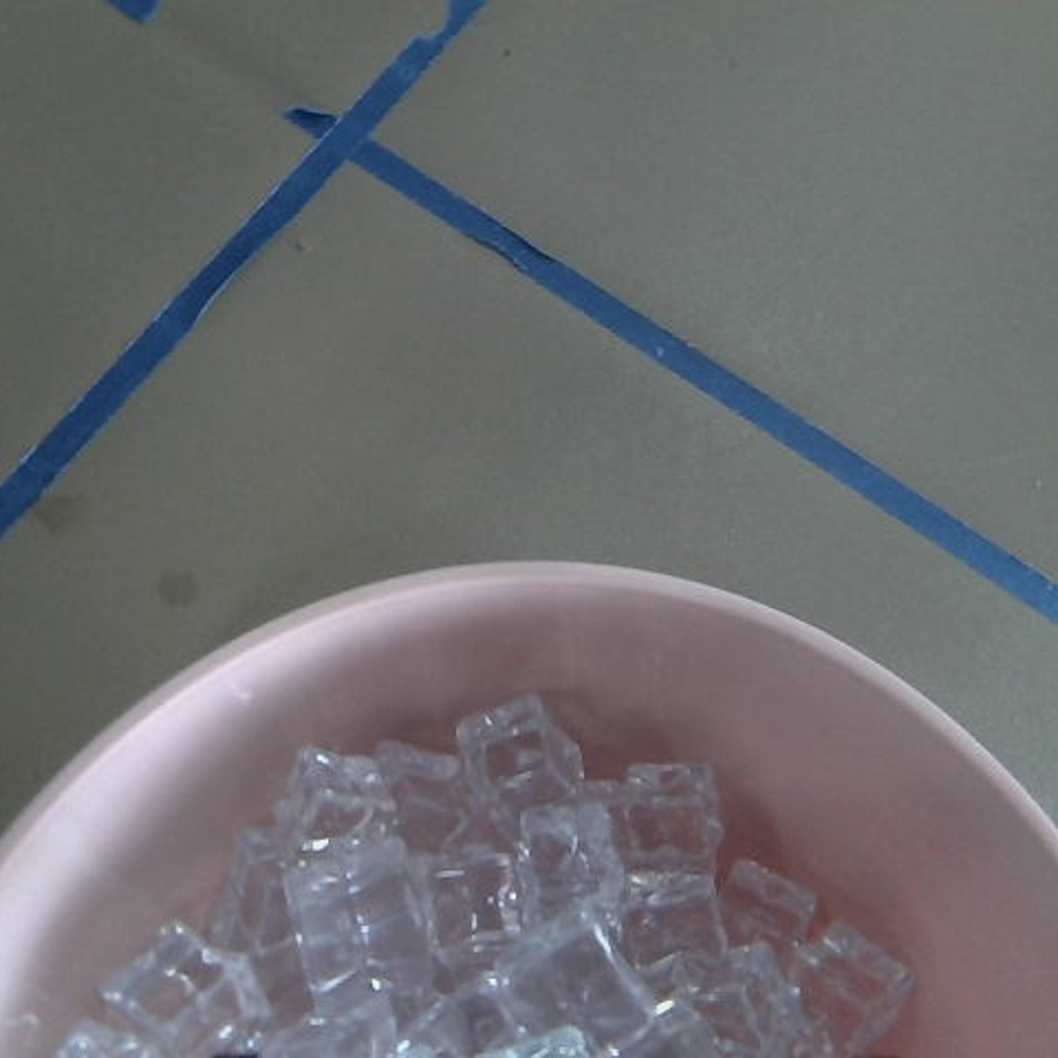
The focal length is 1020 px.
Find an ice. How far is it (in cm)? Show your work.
Location: (854, 990)
Opposite edges: (814, 1018), (881, 951)
Size in the image = √((881 - 814)² + (1018 - 951)²) = 95 px
True size ≈ 1.9 cm
Depth = focal length × true size / size in the image = 1020 × 1.9 / 95 = 20.4 cm
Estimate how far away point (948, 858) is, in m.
0.19
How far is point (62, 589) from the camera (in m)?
0.26
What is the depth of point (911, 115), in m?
0.33
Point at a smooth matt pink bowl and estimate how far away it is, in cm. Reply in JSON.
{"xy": [854, 787], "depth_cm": 19.7}
